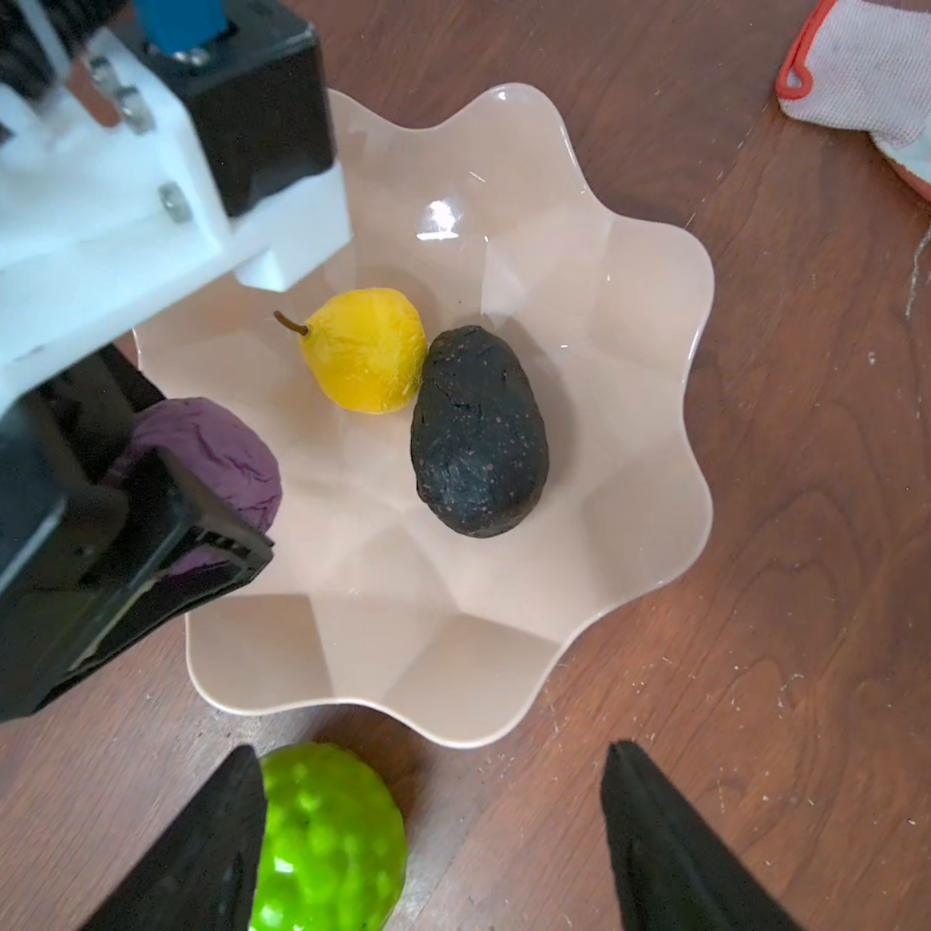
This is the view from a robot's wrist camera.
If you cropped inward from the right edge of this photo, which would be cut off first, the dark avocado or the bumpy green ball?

The dark avocado

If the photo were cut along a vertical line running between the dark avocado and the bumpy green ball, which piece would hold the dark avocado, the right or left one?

Right

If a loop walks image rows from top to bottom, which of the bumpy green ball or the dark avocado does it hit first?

The dark avocado

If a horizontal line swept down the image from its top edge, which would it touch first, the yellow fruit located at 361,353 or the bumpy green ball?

The yellow fruit

